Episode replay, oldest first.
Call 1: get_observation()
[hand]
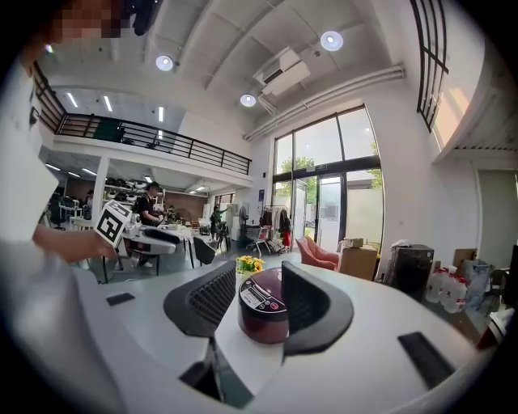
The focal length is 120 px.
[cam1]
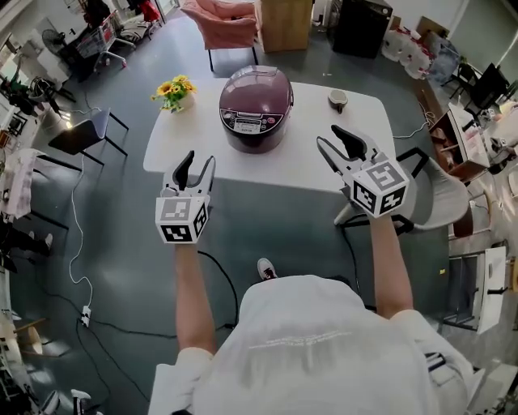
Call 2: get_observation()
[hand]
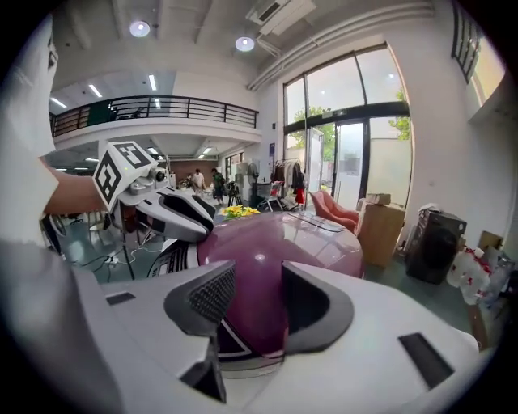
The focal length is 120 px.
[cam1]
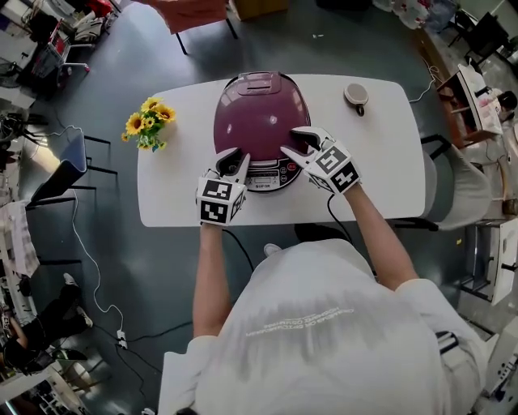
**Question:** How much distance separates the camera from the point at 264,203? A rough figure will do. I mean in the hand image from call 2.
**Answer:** I'd say 3.7 meters.

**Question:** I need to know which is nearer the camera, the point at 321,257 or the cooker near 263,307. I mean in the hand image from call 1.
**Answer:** The cooker near 263,307 sits closer.

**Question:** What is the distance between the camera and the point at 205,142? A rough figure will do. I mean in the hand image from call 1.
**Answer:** Estimated at 4.2 meters.

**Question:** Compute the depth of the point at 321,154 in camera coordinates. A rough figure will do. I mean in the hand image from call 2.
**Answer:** Depth: 3.5 meters.

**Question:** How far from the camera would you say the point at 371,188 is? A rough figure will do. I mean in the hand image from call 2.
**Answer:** 2.1 meters.

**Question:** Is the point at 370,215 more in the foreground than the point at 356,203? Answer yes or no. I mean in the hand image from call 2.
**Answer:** Yes

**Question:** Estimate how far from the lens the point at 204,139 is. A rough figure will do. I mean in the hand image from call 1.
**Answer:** 4.3 meters or so.

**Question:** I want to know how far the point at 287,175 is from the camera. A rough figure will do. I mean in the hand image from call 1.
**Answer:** Roughly 4.3 meters.

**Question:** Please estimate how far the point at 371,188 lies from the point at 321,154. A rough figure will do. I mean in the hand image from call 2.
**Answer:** The distance is about 1.9 meters.

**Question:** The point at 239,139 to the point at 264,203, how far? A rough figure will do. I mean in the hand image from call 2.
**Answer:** They're about 2.5 meters apart.

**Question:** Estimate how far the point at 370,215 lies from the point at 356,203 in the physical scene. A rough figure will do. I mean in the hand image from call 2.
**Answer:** Around 1.5 meters, point to point.

